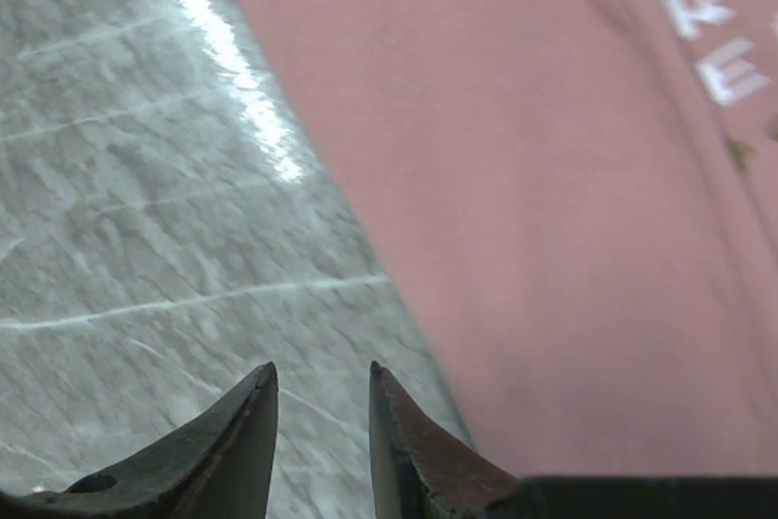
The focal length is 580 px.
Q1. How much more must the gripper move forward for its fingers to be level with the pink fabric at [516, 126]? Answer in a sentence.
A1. In the pointing direction, the distance still to close between the jaws and the pink fabric at [516, 126] is 77 mm.

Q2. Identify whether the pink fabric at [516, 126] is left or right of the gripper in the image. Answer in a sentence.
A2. The side of the gripper that the pink fabric at [516, 126] is on is the right.

